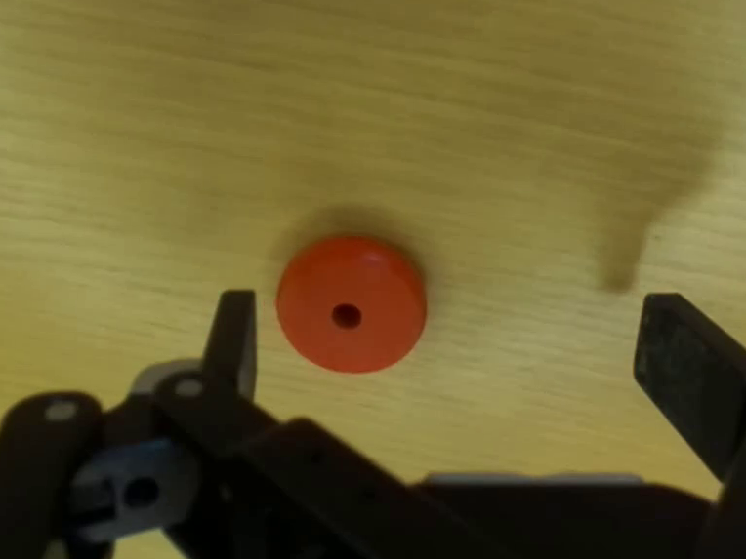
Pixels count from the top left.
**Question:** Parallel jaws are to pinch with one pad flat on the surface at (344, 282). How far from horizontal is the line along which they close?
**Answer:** 83 degrees

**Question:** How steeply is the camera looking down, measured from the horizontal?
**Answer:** 56 degrees

